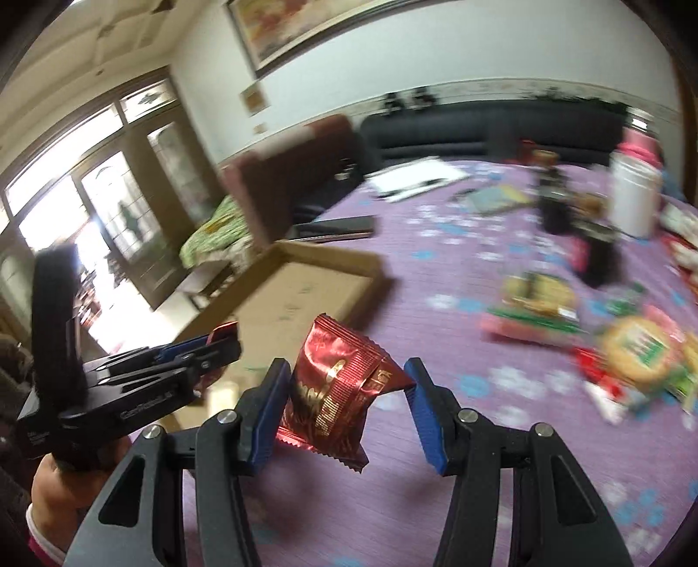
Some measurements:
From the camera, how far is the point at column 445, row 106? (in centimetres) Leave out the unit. 115.1
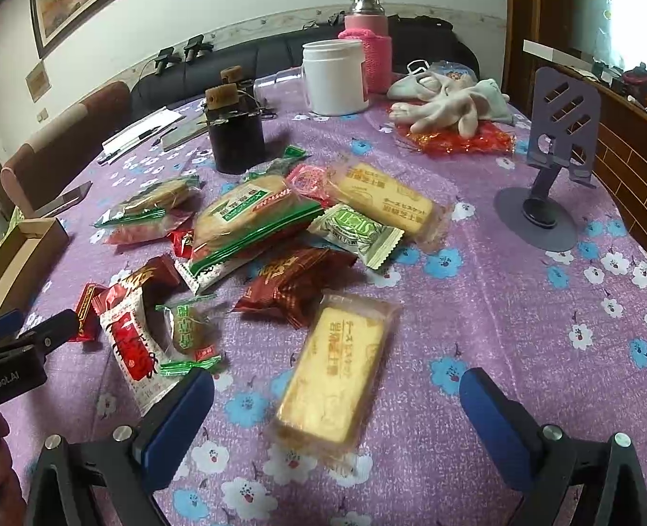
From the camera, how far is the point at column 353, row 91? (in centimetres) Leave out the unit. 34.1
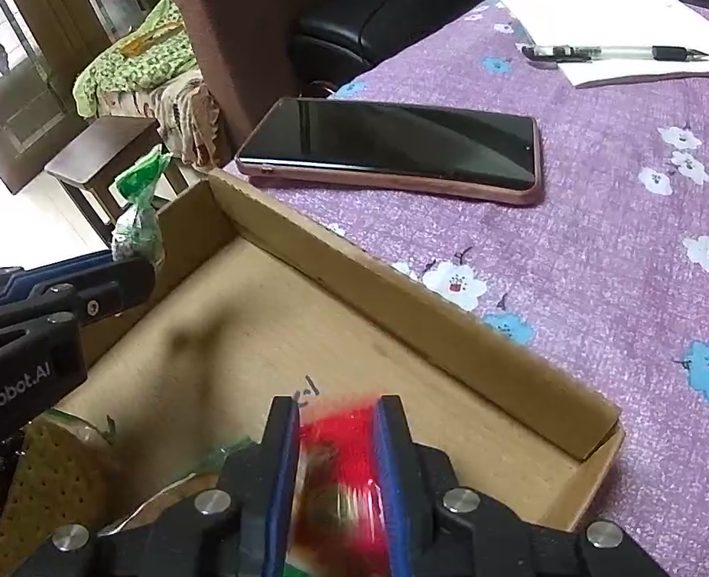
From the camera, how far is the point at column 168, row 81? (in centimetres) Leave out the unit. 145.6
